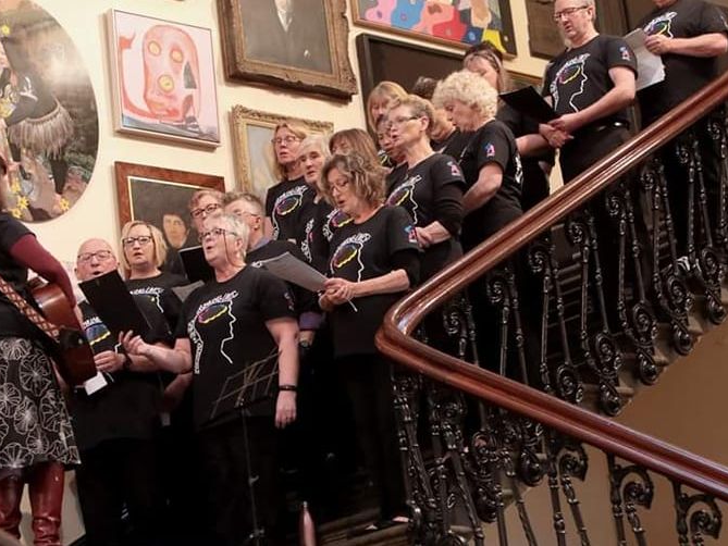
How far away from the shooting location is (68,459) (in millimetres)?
5513

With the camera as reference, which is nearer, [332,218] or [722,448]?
[332,218]

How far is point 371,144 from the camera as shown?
22.8 feet

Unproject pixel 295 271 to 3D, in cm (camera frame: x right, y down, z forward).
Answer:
(-24, -1, 597)

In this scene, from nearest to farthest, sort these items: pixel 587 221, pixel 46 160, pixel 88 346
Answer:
pixel 88 346
pixel 587 221
pixel 46 160

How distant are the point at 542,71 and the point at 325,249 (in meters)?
3.85

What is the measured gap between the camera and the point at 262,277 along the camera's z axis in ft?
21.1

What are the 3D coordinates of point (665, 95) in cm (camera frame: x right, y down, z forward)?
(129, -76, 733)

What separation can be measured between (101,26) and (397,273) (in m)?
3.28

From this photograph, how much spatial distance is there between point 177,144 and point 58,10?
91 centimetres

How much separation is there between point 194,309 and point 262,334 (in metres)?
0.34

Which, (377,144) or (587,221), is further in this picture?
(377,144)

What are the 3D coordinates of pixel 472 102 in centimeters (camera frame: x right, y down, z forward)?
(44, -68, 684)

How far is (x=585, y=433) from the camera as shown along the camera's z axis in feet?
17.9

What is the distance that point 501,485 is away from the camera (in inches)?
233

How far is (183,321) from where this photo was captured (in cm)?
658

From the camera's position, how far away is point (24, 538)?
7.42 meters

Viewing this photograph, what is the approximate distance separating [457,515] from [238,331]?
3.72ft

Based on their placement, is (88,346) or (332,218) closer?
(88,346)

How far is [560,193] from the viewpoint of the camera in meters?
6.45

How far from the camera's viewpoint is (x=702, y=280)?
6.84 m

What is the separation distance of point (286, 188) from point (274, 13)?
2.07 metres

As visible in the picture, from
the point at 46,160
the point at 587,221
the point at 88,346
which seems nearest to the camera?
the point at 88,346
